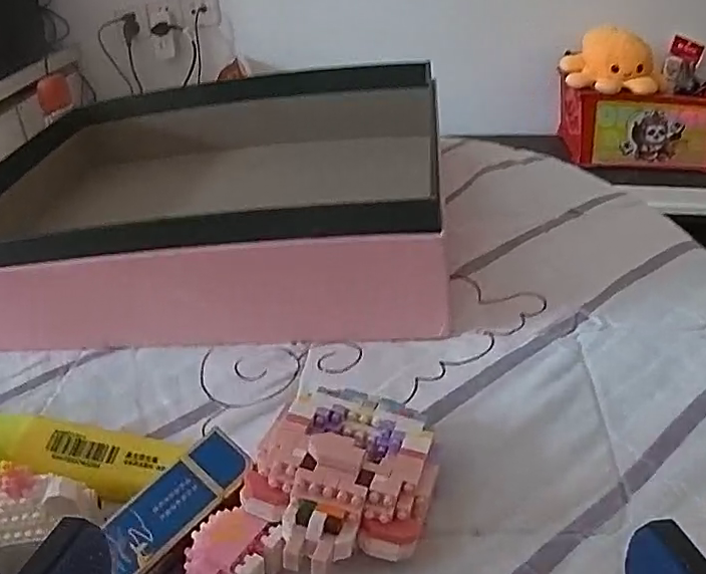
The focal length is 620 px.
How far is point (251, 127) from me, looking through this camera? No need to be exact.
18 inches.
From point (623, 154), how far is point (251, 127)? No need to be exact.
36 inches.
Distance of point (167, 261) from the lens? No need to be exact.
9 inches.
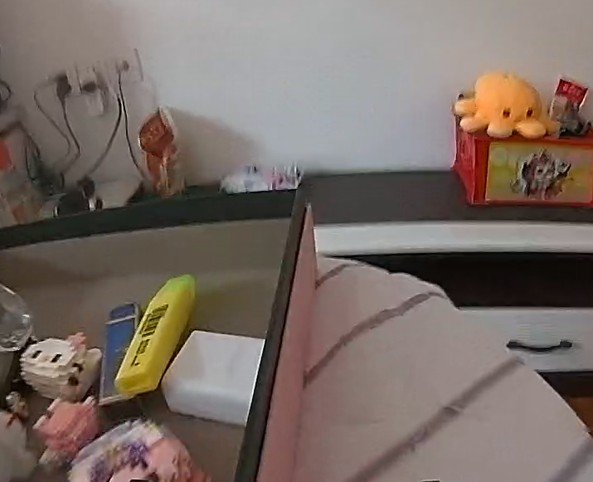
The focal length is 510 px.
How far is point (8, 82) from me, looking through this camera? No need to be exact.
47 inches.
From point (301, 218), how far is point (561, 336)? No need to be exact.
36 inches.
Distance of point (417, 157) from the lens? No need to be exact.
49 inches.
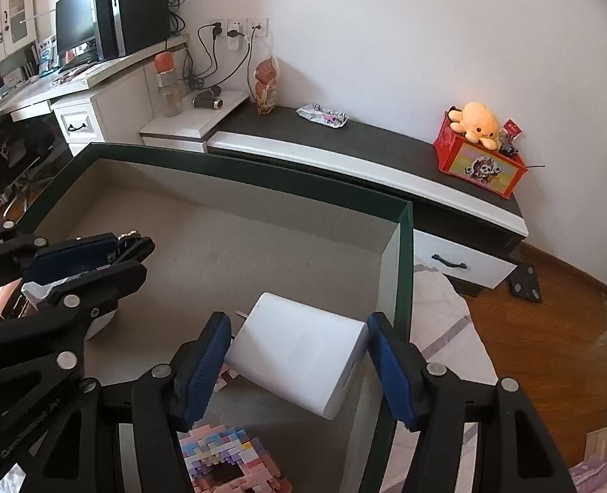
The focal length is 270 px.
How far is point (242, 239) from me, looking through this camera? No need to be exact.
8 inches.
From point (414, 411), how far is point (248, 179)? No need to be exact.
7 inches.
Distance of point (108, 95) from the lens? No need to be exact.
24 inches.
